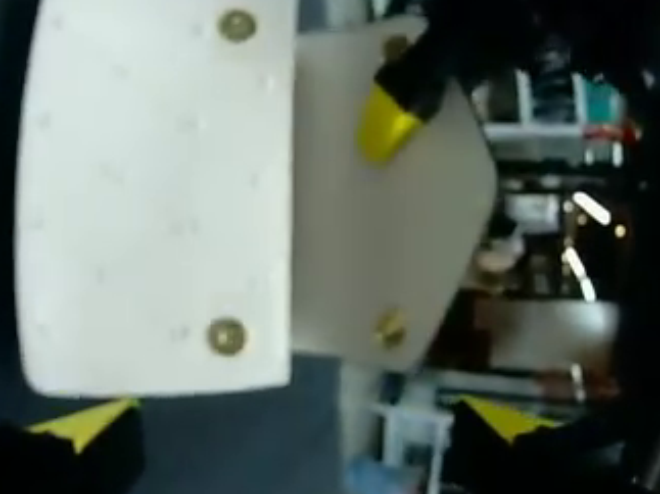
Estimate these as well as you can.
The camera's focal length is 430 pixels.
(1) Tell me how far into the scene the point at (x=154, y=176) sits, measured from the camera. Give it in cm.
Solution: approx. 17.2 cm
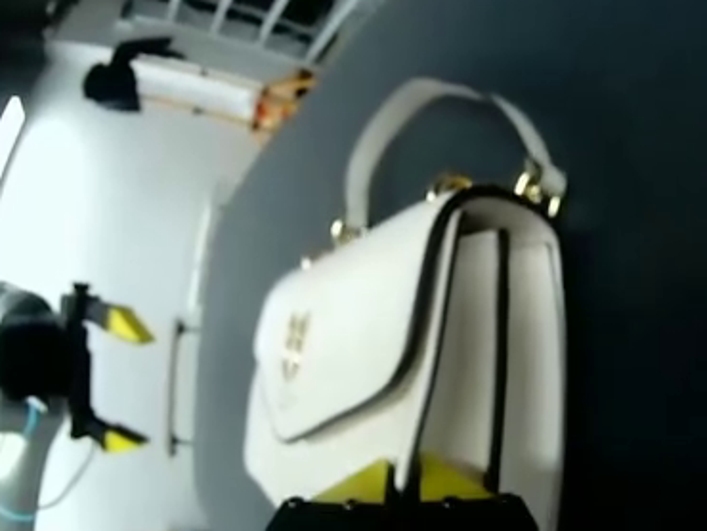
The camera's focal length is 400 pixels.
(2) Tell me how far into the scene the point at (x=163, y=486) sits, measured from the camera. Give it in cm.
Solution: approx. 226.1 cm
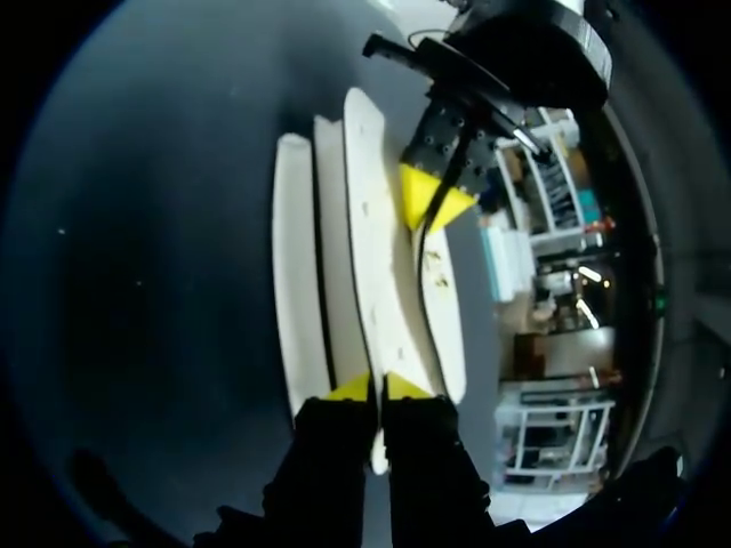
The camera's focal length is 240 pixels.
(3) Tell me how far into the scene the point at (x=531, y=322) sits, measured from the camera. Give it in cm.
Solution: approx. 334.9 cm
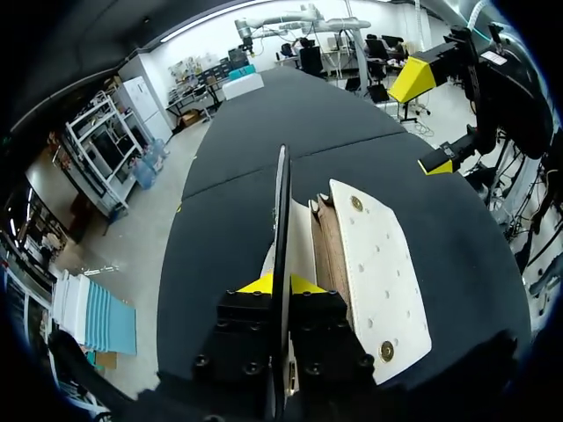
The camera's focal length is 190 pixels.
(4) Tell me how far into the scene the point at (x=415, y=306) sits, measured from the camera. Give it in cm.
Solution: approx. 13.1 cm
